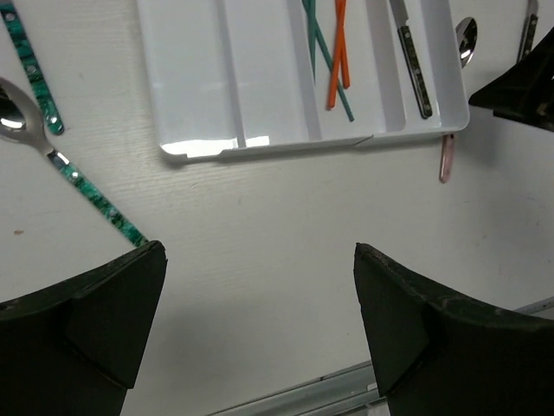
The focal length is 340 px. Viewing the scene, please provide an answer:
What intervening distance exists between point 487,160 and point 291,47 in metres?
0.302

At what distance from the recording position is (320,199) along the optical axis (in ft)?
1.240

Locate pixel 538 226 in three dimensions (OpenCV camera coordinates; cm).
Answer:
(37.7, 2.1, 47.2)

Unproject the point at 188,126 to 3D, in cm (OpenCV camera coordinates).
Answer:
(-8.2, -8.4, 33.7)

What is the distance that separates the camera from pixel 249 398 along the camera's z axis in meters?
0.346

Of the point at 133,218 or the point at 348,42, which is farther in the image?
the point at 348,42

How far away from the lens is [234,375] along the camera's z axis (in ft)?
1.123

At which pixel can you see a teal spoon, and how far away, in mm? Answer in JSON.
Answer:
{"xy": [52, 156], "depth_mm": 300}

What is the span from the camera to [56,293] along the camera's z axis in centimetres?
8.8

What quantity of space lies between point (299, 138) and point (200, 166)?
11.1 centimetres

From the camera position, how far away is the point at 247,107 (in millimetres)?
355

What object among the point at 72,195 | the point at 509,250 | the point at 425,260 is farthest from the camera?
the point at 509,250

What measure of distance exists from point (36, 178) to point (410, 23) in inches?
17.81

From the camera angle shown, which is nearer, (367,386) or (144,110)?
(144,110)

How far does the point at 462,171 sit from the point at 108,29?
438 millimetres

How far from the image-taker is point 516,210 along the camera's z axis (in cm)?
46.2

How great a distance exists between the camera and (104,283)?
96mm

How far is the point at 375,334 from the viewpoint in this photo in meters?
0.119
